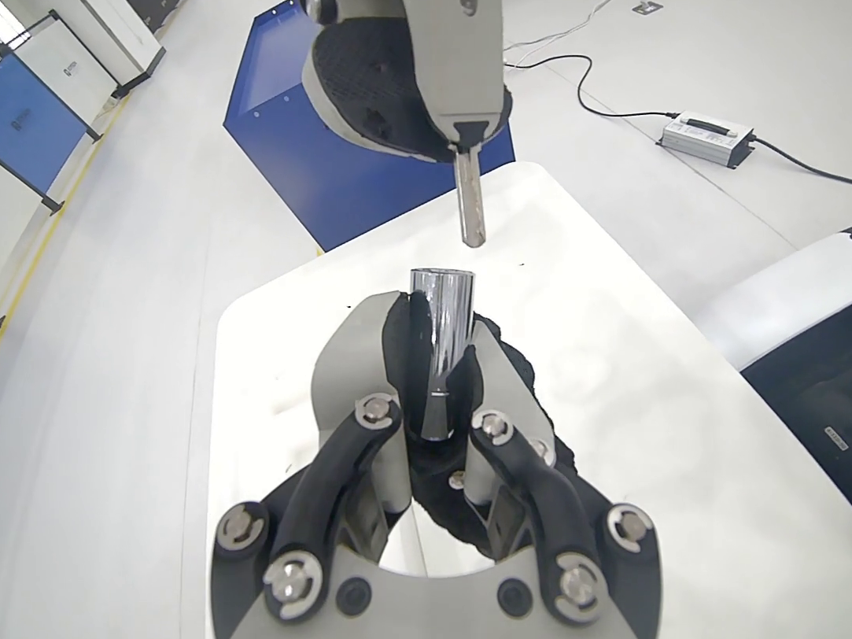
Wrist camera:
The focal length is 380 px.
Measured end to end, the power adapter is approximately 0.291 m.
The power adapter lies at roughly 1.254 m from the camera.
